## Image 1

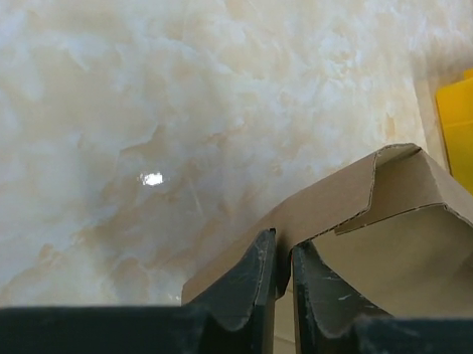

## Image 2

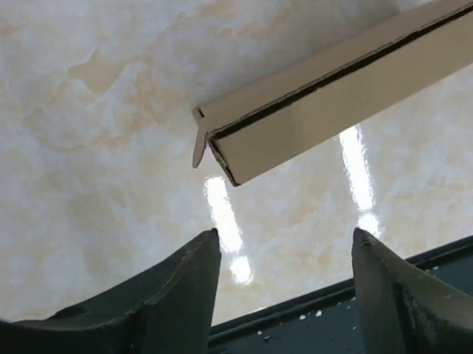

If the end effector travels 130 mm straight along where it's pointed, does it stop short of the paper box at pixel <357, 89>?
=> no
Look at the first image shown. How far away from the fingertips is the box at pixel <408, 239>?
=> 86 mm
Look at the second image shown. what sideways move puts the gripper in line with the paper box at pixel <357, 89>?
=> right by 39 mm
